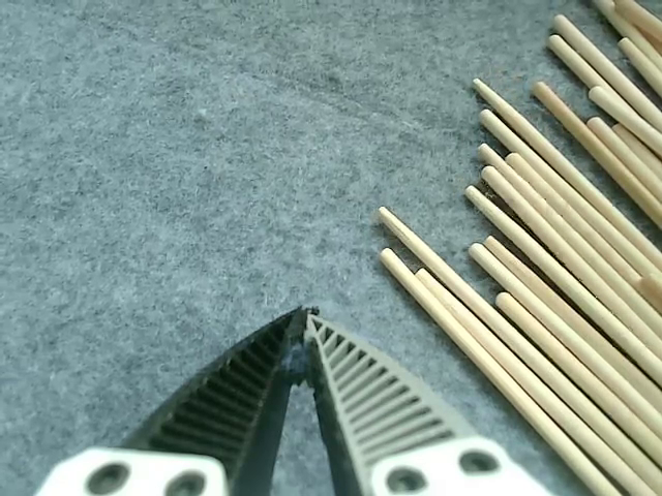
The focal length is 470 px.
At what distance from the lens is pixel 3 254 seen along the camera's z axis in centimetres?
18.1

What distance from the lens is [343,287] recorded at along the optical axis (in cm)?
16.7

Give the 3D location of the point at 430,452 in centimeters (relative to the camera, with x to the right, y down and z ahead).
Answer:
(1.6, 3.2, 7.5)

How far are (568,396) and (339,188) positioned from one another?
0.106m

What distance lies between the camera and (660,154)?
0.568 feet

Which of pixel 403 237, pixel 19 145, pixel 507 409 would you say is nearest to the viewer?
pixel 507 409

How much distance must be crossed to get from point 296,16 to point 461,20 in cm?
7.6

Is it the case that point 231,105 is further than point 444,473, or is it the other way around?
point 231,105

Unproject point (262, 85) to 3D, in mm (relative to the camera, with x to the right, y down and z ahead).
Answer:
(-31, -73, 207)

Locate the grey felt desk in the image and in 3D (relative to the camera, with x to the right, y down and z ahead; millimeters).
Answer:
(156,155), at (-73, -40, 196)

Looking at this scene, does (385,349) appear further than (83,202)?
No

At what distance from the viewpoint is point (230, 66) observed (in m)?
0.213

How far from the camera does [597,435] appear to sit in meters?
0.144

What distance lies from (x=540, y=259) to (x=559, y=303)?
16 mm

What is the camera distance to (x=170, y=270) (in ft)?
0.574

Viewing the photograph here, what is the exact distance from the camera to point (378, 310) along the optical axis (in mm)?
163

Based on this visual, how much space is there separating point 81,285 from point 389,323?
0.376ft

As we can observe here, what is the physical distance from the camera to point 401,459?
0.073 m
